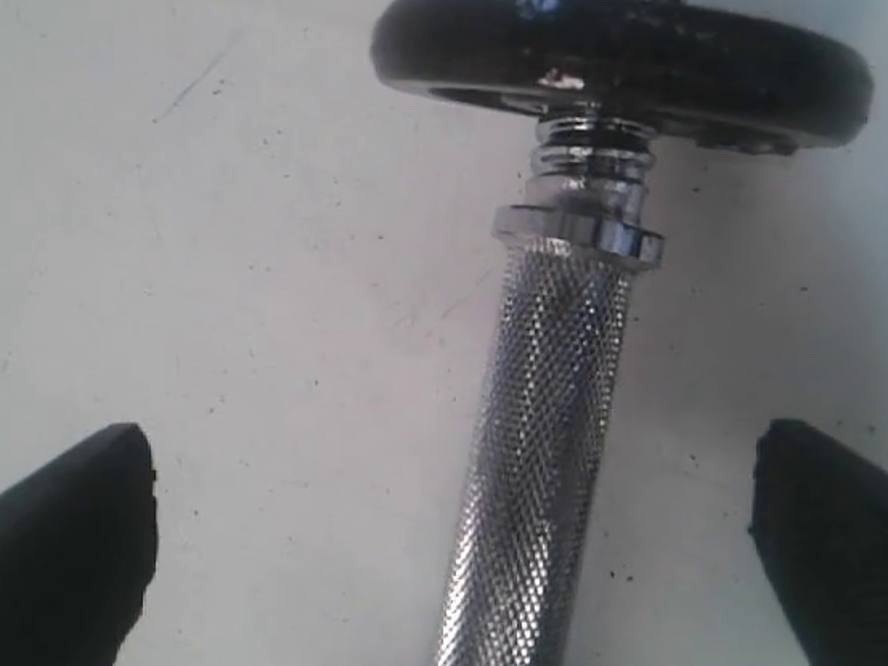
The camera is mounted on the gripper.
[INFO] the black disc long side: 7.9 centimetres
[INFO] width of the black disc: 1.6 centimetres
